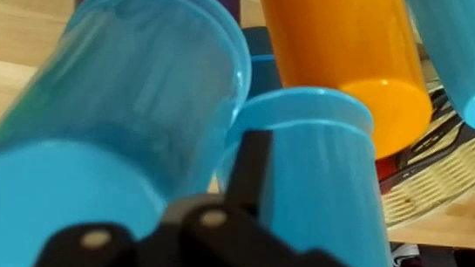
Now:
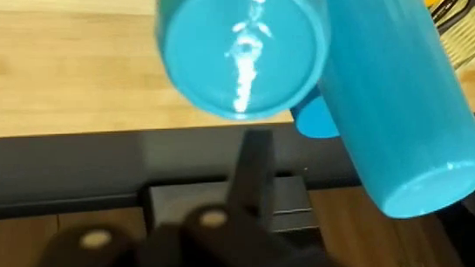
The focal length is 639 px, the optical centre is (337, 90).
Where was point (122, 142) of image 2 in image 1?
hidden
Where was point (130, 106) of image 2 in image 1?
hidden
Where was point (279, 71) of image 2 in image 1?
hidden
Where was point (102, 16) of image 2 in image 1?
hidden
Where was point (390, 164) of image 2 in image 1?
out of view
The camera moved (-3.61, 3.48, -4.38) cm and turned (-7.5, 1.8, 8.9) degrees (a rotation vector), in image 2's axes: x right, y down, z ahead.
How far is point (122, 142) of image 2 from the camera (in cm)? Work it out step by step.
Same point in image 1: hidden, so can't triangulate
Estimated depth ≈ 207.2 cm
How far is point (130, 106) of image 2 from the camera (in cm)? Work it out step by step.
Same point in image 1: hidden, so can't triangulate
Estimated depth ≈ 59.8 cm
